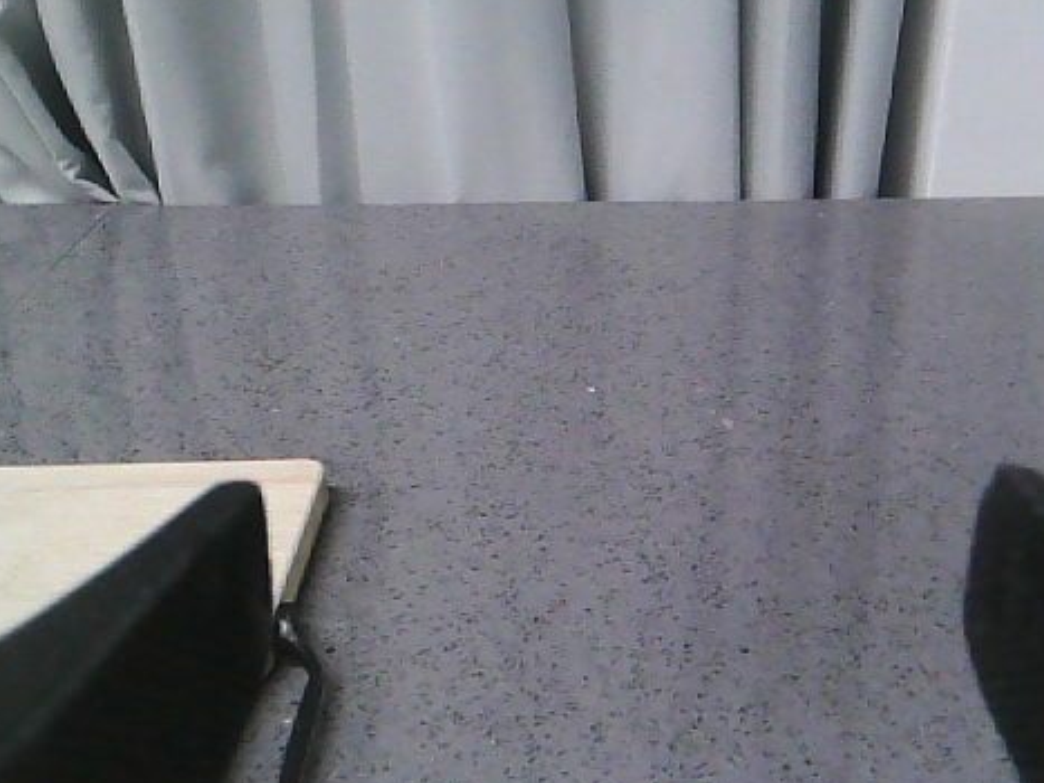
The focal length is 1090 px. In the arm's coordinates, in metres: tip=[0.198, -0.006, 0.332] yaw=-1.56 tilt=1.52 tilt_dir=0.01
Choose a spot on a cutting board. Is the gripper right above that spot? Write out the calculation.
Cutting board: at (7, 540)
Where the gripper would land: below the picture
Offset right in the picture ≈ -0.241 m
Offset up in the picture ≈ 0.255 m
Picture right, in the arm's axes = (cos(yaw), sin(yaw)) = (cos(-1.56), sin(-1.56)) = (0.011, -1.000)
Picture up, in the arm's axes = (-sin(yaw), cos(yaw)) = (1.000, 0.011)
Move = offset right * picture right + offset up * picture up = -0.241 * (0.011, -1.000) + 0.255 * (1.000, 0.011) = (0.252, 0.244) m
Goal = tip + move = (0.198, -0.006) + (0.252, 0.244) = (0.450, 0.238) m
Length of the move = sqrt(0.252^2 + 0.244^2) = 0.351 m
Lined up (within 0.02 m)? 0.351 >= 0.02, so no
